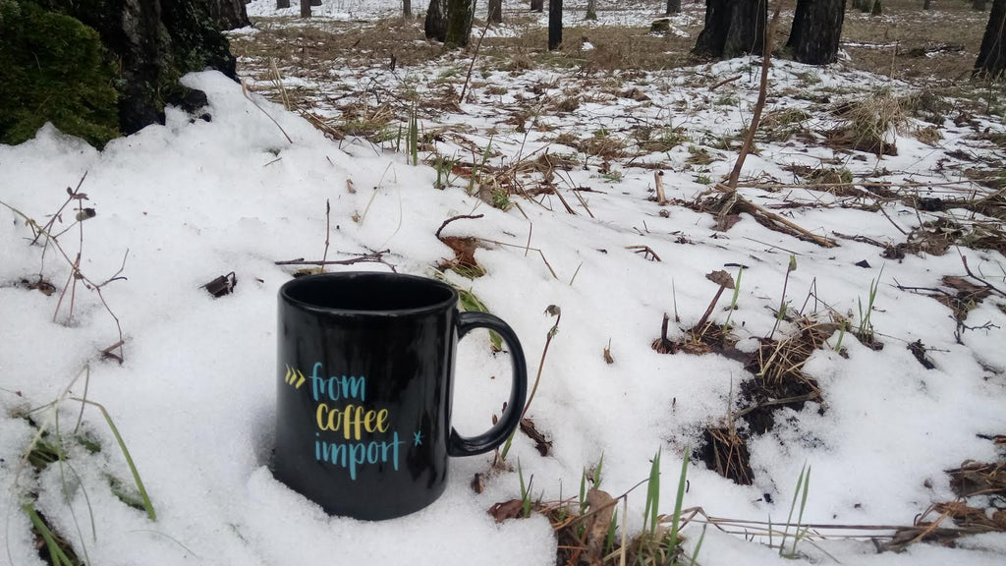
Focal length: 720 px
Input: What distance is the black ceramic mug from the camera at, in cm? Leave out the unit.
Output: 30.1
